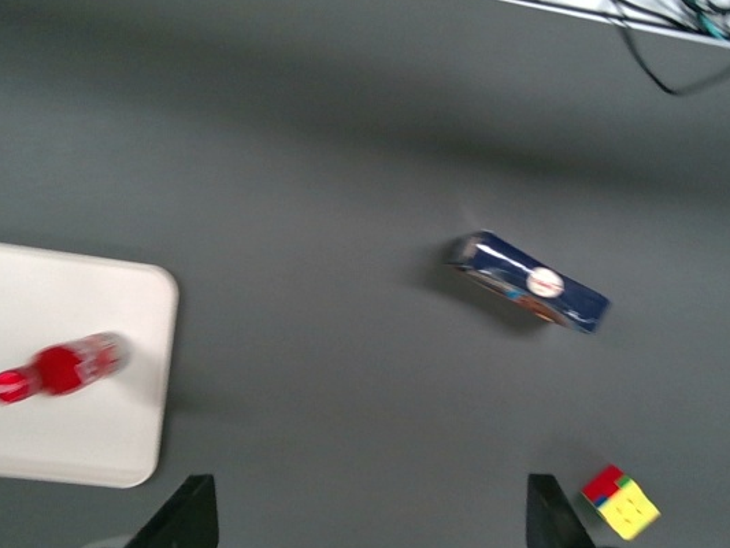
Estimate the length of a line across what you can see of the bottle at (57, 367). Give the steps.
Real size ≈ 4.6 cm
Opposite edges: (52, 347), (64, 393)
Size in pixels = √((64 - 52)² + (393 - 347)²) = 48 px
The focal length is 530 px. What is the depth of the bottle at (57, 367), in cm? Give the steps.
Depth = focal length · real size / size in pixels = 530 · 4.6 / 48 = 50.8 cm
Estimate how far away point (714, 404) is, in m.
0.705
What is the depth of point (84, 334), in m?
0.622
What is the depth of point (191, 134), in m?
0.619
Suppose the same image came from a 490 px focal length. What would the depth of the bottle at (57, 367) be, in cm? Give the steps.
Depth = focal length · real size / size in pixels = 490 · 4.6 / 48 = 47.0 cm
